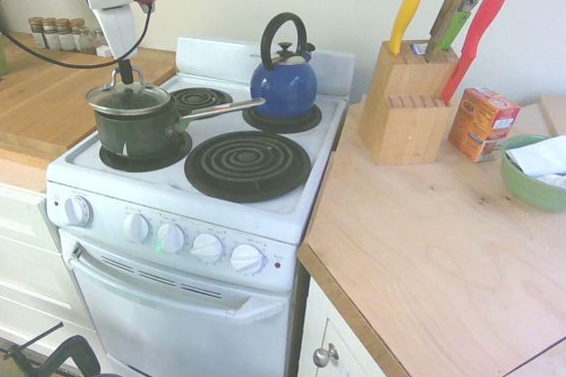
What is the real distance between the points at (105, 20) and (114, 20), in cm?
1.2
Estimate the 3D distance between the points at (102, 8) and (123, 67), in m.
0.154
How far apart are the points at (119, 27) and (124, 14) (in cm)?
2.0
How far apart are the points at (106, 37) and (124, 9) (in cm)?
4.9
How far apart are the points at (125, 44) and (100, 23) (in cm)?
4.5
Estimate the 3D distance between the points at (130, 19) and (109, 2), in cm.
3.6
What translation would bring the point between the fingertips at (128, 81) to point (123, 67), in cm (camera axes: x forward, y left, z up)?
-3.6, -0.2, 1.8
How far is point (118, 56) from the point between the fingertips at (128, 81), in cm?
14.5
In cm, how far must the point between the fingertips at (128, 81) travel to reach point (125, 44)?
15.7
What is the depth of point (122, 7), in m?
0.569
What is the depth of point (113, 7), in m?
0.566
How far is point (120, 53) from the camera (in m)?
0.592
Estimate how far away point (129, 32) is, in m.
0.580
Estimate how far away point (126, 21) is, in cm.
57.1
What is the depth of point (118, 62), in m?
0.688
